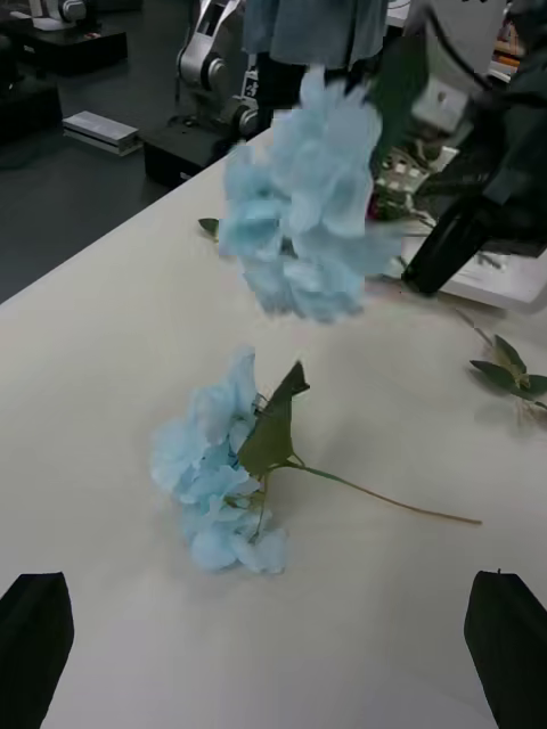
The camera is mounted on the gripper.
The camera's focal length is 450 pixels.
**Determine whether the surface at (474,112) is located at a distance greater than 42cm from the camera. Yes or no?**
No

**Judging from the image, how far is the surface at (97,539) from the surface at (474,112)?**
40.9cm

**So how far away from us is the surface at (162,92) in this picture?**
313.0cm

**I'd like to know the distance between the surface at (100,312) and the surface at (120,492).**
23.4cm

